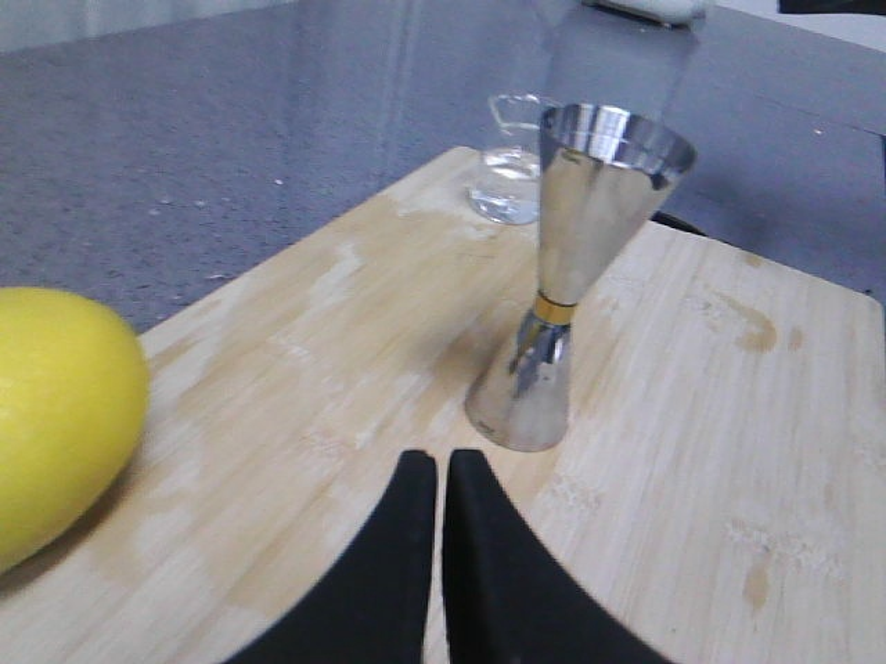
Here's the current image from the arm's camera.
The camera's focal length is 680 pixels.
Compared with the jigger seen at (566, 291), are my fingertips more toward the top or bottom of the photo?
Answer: bottom
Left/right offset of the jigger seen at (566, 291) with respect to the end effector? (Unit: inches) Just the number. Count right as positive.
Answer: 1.7
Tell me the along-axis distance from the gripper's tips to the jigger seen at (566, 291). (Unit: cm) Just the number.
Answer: 11.2
